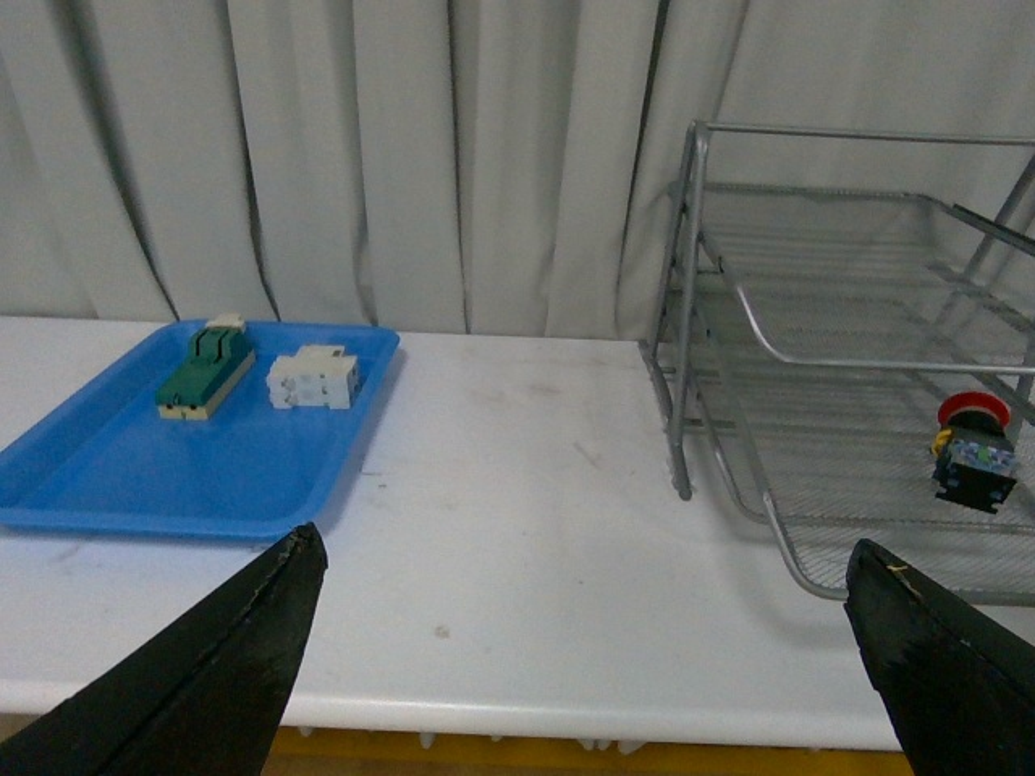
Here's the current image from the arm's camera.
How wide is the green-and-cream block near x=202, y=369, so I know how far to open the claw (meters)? Approx. 0.058 m
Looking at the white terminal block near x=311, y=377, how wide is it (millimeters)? Approx. 83 mm
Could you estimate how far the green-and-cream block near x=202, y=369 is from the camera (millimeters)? Approx. 618 mm
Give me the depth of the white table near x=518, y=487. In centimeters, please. Approx. 52.2 cm
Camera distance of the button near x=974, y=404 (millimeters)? Approx. 406 mm
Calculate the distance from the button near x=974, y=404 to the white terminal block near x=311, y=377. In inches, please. Approx. 20.5 in
